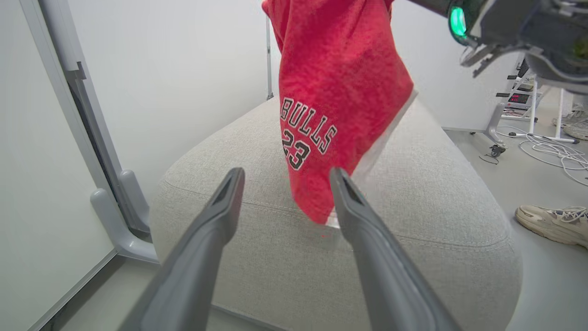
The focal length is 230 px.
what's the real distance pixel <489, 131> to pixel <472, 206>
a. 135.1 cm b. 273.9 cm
a
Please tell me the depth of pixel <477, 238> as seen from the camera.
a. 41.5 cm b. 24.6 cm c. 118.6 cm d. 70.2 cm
b
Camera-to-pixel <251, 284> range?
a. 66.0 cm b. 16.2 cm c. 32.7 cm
c
